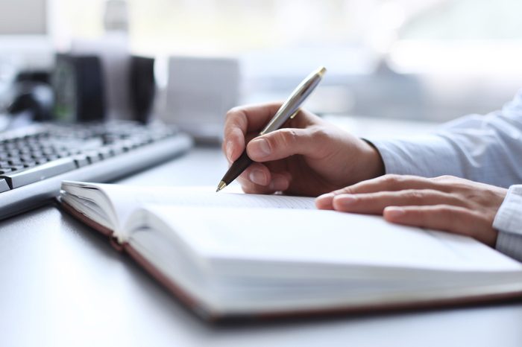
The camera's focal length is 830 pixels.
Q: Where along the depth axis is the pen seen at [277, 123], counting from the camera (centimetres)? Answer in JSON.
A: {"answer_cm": 72.5}
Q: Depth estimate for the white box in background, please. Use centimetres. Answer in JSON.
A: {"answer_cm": 104.3}
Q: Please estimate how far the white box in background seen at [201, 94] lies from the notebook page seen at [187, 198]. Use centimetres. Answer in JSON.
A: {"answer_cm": 45.8}
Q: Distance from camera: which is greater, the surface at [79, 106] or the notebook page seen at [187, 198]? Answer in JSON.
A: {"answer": "surface at [79, 106]"}
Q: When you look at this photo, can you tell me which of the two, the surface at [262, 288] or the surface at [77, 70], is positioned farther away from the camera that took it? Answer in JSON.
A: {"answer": "surface at [77, 70]"}
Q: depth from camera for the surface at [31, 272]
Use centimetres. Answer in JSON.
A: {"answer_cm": 54.7}
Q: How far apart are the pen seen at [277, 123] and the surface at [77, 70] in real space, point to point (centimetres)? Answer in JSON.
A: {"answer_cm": 38.4}
